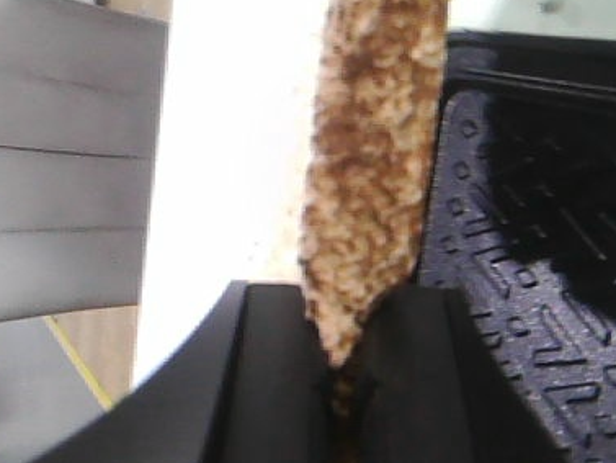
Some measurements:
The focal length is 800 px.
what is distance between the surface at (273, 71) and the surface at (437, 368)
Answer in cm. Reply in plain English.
Around 38.1 centimeters.
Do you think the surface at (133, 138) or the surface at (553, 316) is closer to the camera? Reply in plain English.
The surface at (553, 316), it seems.
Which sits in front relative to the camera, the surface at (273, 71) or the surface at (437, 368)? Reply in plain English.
The closer one is the surface at (437, 368).
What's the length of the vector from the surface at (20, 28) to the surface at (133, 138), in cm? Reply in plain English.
About 26.3 centimeters, straight-line.
